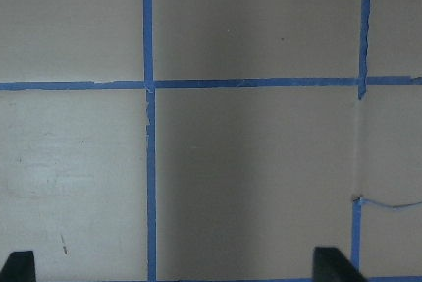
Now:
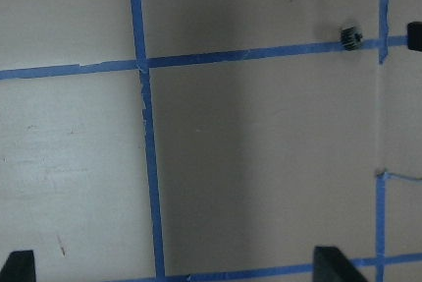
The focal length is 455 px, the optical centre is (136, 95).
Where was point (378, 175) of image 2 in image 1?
[354, 200]
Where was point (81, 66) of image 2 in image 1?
[96, 83]
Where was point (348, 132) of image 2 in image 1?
[329, 159]
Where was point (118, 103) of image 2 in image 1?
[125, 118]
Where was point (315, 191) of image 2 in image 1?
[297, 211]
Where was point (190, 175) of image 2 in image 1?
[185, 188]
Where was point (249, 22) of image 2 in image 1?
[245, 55]
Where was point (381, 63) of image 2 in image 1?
[360, 99]
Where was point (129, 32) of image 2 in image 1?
[139, 57]
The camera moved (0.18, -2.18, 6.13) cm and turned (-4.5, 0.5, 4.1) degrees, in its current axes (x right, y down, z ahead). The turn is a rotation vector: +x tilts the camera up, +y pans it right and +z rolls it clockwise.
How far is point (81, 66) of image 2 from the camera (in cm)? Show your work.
In image 1: (96, 83)
Lens distortion: small
With the camera's turn undone = (96, 83) rotated by (4.5, -0.5, -4.1) degrees = (90, 50)
Shift in y = 50 - 66 = -16 px
Pixels from centre = 50 - 95 = -45 px
Depth = (focal length * move down - pixels from centre * move ahead) / shift = (455 * (-2.18) - (-45) * 6.13) / (-16) = (-991.9 - (-275.85)) / (-16) = -716.05 / (-16) = 44.8 cm
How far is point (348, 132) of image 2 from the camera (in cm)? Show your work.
In image 1: (329, 159)
Lens distortion: small
With the camera's turn undone = (329, 159) rotated by (4.5, -0.5, -4.1) degrees = (326, 109)
Shift in y = 109 - 132 = -23 px
Pixels from centre = 109 - 95 = 14 px
Depth = (focal length * move down - pixels from centre * move ahead) / shift = (455 * (-2.18) - 14 * 6.13) / (-23) = (-991.9 - 85.82) / (-23) = -1077.72 / (-23) = 46.9 cm
